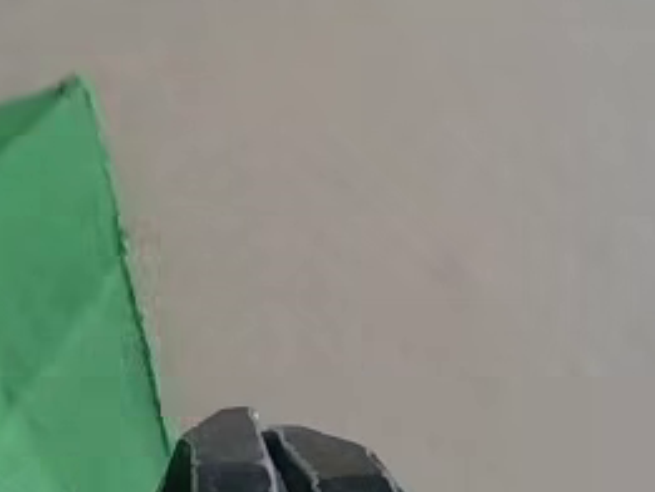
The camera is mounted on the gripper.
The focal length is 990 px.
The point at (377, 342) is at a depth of 13.2cm.
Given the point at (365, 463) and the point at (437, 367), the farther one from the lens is the point at (437, 367).
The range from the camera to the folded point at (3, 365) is 12.8cm.
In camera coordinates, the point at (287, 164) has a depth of 15.2cm.
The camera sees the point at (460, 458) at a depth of 12.2cm.
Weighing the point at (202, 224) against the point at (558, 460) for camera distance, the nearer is the point at (558, 460).
